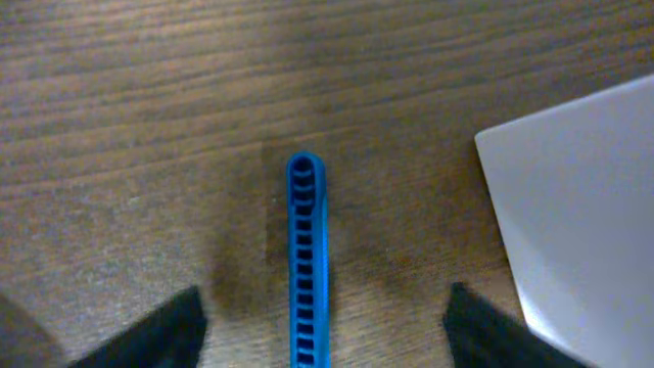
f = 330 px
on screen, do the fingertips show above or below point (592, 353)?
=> above
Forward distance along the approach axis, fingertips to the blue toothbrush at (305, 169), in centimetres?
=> 2.6 cm
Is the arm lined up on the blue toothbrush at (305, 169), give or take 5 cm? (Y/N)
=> Y
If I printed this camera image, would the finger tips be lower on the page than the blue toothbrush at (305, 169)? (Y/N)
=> Y
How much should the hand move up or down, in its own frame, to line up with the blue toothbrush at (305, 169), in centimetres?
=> 3.0 cm up
